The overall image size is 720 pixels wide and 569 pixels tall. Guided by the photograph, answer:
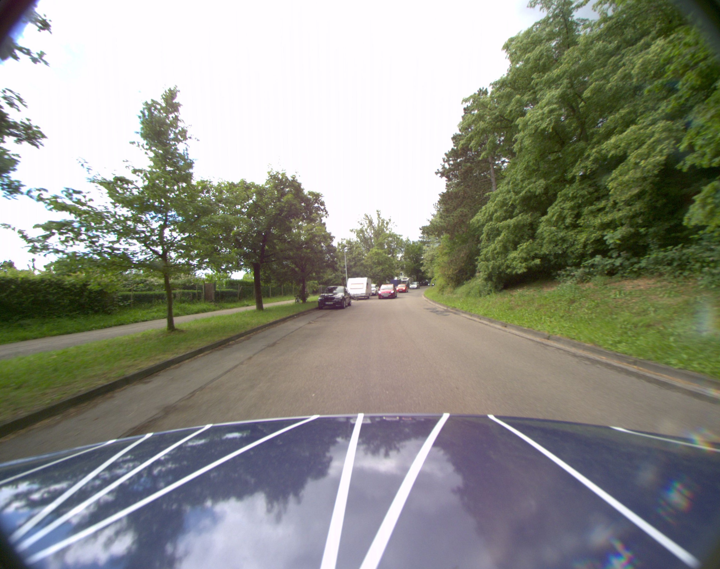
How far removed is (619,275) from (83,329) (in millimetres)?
21815

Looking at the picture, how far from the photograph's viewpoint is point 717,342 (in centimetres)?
446

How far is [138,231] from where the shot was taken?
7338 millimetres

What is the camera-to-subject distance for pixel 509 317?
10.0 meters

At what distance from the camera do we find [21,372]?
5101 millimetres

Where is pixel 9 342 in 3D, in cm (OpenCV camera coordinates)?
(-1279, 200, 919)

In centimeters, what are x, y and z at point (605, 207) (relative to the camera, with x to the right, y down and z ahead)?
(850, -277, 880)

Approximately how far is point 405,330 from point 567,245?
6891 millimetres

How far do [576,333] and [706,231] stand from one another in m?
3.01

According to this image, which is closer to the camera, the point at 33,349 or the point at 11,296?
the point at 33,349

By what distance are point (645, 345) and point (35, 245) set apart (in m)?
13.1

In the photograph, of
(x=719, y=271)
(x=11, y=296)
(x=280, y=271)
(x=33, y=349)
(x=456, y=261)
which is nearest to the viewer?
(x=719, y=271)

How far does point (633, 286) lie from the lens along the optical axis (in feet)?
26.3

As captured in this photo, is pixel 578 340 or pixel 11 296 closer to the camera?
pixel 578 340

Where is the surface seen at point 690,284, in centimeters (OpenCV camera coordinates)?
(838, -8, 644)

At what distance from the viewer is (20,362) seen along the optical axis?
625 centimetres

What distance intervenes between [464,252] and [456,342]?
1252cm

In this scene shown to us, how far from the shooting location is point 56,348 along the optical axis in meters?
8.29

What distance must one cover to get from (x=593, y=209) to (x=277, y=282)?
19.3m

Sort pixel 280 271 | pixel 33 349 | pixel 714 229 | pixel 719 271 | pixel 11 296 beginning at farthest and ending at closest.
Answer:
pixel 280 271, pixel 11 296, pixel 33 349, pixel 719 271, pixel 714 229

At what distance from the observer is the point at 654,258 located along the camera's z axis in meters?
7.26

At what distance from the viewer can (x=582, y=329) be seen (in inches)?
267

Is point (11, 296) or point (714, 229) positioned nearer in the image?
point (714, 229)
